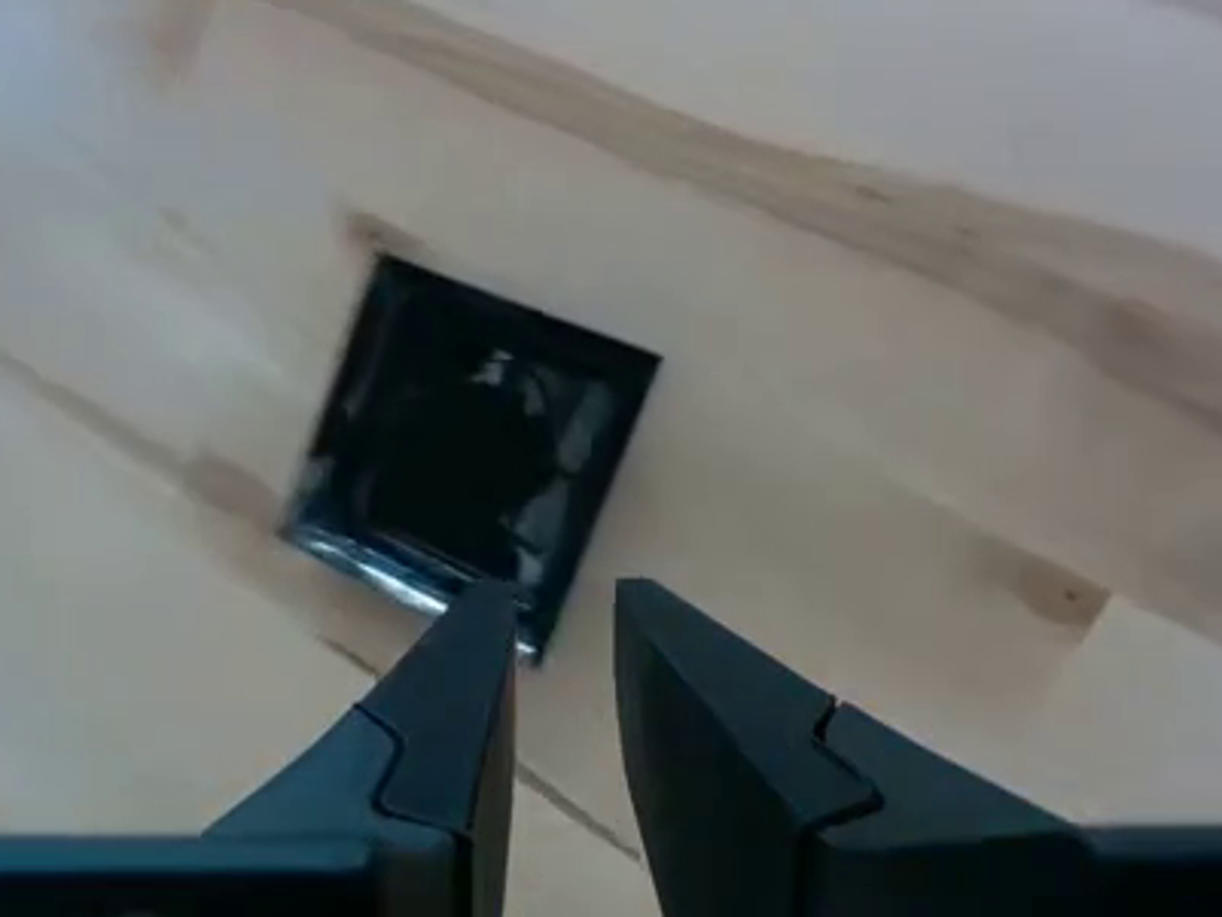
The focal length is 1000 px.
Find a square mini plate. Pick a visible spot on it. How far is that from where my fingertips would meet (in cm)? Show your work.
Where the fingertips would meet: pixel (587, 631), depth: about 10.9 cm
Square mini plate: pixel (476, 421), depth: about 20.1 cm
Ahead = object depth - fingertip depth = 20.1 - 10.9 = 9.2 cm
Right of the fingertips: about -1.3 cm
Down from the fingertips: about -2.7 cm
Total distance = sqrt(ahead^2 + right^2 + down^2) = sqrt(9.2^2 + (-1.3)^2 + (-2.7)^2) = 9.7 cm
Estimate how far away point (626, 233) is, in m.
0.195
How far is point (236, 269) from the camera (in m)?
0.231
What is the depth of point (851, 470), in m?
0.178
